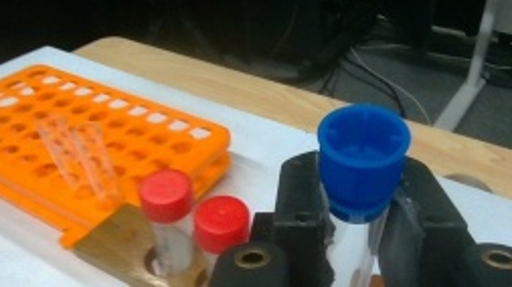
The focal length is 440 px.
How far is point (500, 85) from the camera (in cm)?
173.0
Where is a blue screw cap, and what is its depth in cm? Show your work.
Location: (365, 138)
Edges: (320, 163), (401, 163)
Span in pixels = 401 − 320 = 81 px
Real span ≈ 1.2 cm
Depth = focal length × real span / span in pixels = 440 × 1.2 / 81 = 6.5 cm
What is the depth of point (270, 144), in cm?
41.0
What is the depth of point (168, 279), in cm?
19.2
